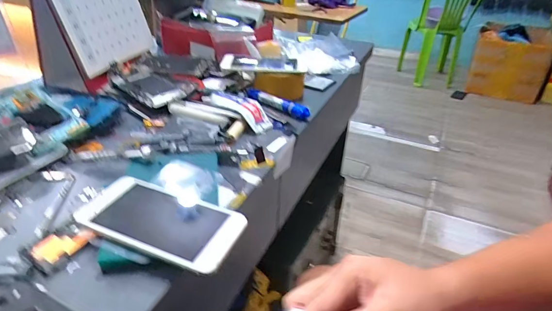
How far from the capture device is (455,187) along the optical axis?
5.469 feet

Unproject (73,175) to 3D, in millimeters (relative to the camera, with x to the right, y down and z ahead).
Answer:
(-248, 25, 438)

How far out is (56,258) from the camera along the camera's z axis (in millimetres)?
332

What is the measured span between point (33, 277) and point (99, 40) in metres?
0.491

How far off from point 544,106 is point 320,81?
2.130 m

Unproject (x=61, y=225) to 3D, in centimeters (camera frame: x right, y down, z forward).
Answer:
(-21.9, 7.2, 36.6)

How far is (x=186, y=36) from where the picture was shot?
0.780 m

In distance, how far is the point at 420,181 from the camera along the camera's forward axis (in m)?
1.683

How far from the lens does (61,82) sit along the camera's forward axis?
65.5cm

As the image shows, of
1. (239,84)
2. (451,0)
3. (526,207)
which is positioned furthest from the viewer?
(451,0)

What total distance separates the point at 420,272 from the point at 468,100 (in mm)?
2507

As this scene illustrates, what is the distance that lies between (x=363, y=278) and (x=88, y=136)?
0.417 meters

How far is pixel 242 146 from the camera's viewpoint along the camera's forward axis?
0.502 m

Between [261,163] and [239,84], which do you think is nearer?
[261,163]

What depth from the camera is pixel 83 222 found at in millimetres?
340

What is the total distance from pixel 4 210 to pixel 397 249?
1.216 metres

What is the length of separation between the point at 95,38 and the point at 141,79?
117 millimetres

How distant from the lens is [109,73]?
0.667 m

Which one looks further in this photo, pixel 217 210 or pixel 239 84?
pixel 239 84

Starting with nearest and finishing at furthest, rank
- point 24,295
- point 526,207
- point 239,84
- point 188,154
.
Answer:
point 24,295, point 188,154, point 239,84, point 526,207

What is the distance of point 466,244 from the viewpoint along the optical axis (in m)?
1.335

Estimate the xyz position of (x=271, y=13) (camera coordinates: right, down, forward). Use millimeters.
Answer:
(-19, -591, 1491)
